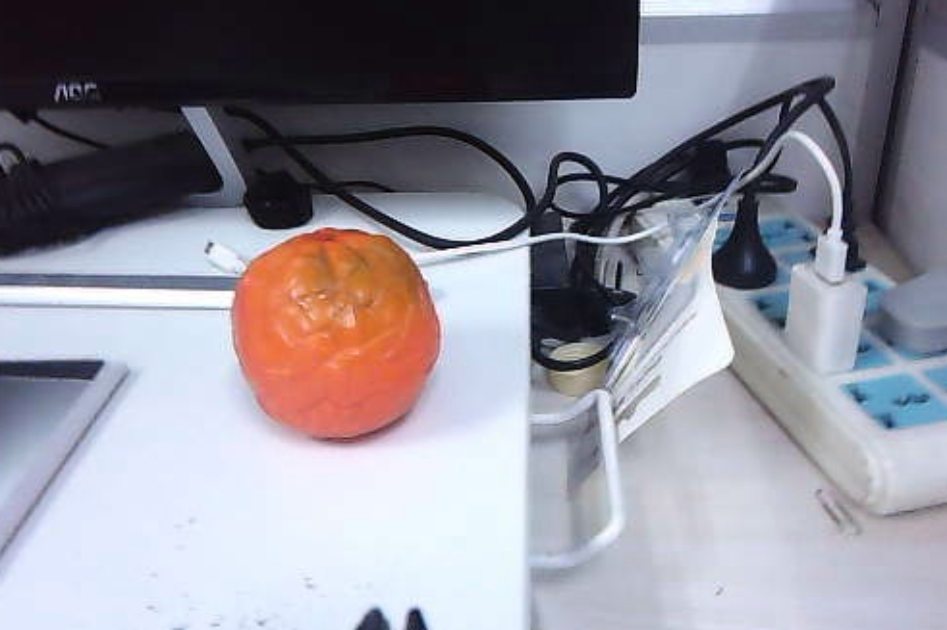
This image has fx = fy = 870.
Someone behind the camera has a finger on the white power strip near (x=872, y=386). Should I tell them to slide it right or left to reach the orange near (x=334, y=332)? left
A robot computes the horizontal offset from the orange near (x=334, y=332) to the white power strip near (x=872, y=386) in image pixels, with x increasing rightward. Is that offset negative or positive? positive
